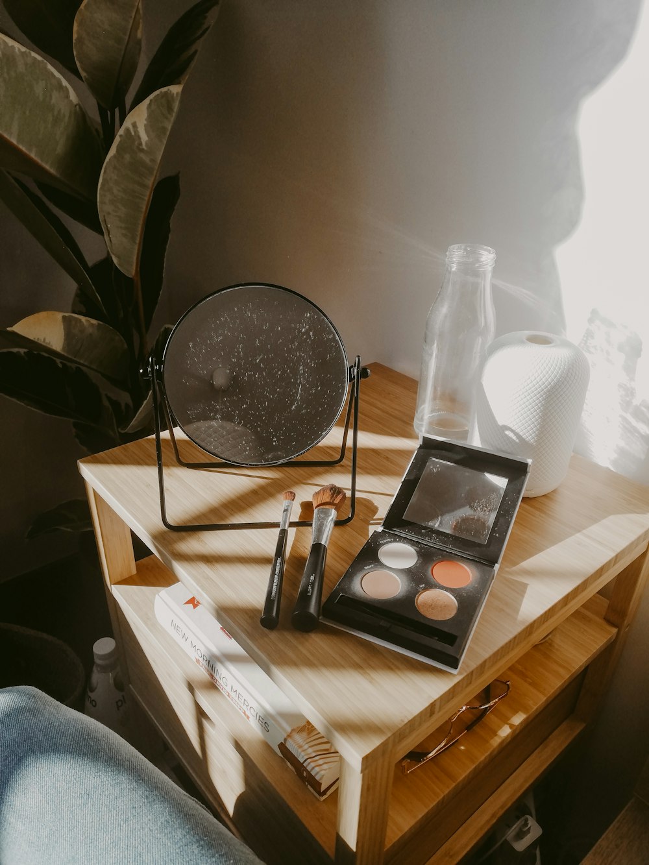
please estimate depth for the black metal mirror stand
A: 798 millimetres
B: 379 millimetres
C: 1681 millimetres
Answer:
A
How far away does the white textured vase sit from the point where this was shot?
A: 2410 millimetres
B: 393 millimetres
C: 1317 millimetres
D: 720 millimetres
Answer:
D
What's the depth of the book in this frame?
A: 348 millimetres
B: 502 millimetres
C: 1042 millimetres
D: 723 millimetres
Answer:
D
Identify the one closer to the camera: the spot at pixel x=421, y=152 or the makeup palette.
A: the spot at pixel x=421, y=152
B: the makeup palette
Answer:
B
Say the depth of the spot at pixel x=423, y=175.
A: 900 millimetres
B: 1362 millimetres
Answer:
A
What is the depth value of the spot at pixel x=357, y=158?
A: 228 millimetres
B: 470 millimetres
C: 1999 millimetres
D: 969 millimetres
Answer:
D
Camera distance of the spot at pixel x=281, y=645?
A: 1013 millimetres
B: 609 millimetres
Answer:
B
